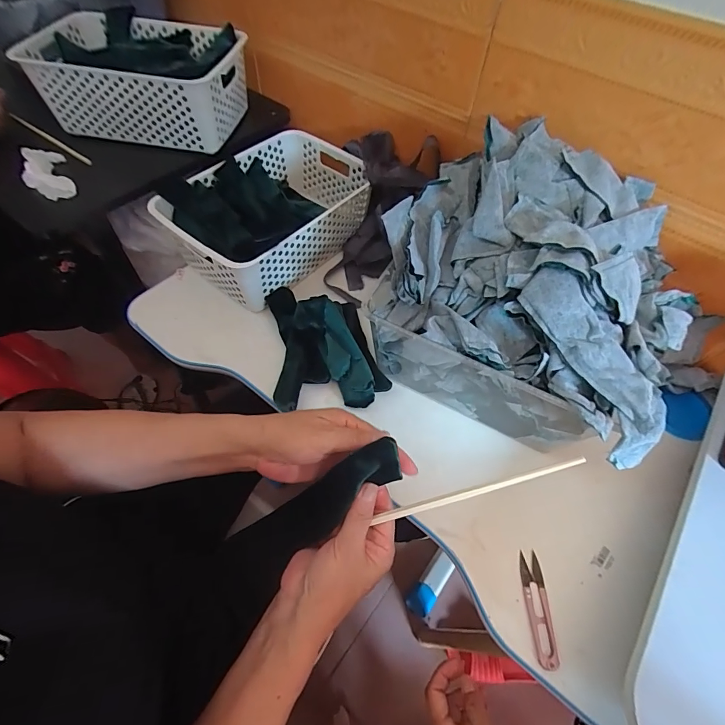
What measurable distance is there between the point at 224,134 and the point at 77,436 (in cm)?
58.0

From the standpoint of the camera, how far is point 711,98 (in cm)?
40.5

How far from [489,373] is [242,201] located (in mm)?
487

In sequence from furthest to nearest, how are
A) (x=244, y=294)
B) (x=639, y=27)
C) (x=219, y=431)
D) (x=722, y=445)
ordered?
(x=244, y=294), (x=722, y=445), (x=639, y=27), (x=219, y=431)

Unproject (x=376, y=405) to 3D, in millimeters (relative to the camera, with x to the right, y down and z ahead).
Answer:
(19, 60, 541)

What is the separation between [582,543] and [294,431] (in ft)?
1.169

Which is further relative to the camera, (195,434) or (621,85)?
(621,85)

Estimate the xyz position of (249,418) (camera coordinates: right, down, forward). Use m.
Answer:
(-0.102, 0.050, 0.352)

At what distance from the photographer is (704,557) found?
0.383 metres

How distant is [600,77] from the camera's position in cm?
45.2

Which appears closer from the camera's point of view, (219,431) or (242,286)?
(219,431)

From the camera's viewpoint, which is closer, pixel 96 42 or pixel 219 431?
pixel 219 431

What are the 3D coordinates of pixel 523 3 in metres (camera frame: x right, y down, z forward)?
(0.182, -0.407, 0.442)

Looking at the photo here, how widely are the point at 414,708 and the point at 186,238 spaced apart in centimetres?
102.7

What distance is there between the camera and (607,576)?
425mm

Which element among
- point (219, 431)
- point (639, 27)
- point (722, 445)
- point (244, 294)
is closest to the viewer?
point (219, 431)

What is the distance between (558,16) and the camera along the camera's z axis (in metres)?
0.432

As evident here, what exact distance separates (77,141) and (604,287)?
917mm

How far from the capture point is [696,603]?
360 millimetres

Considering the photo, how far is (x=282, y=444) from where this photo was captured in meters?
0.334

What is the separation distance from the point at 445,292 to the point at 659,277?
0.264m

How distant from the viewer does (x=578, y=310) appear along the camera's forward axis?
0.378 m

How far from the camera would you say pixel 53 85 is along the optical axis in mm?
658
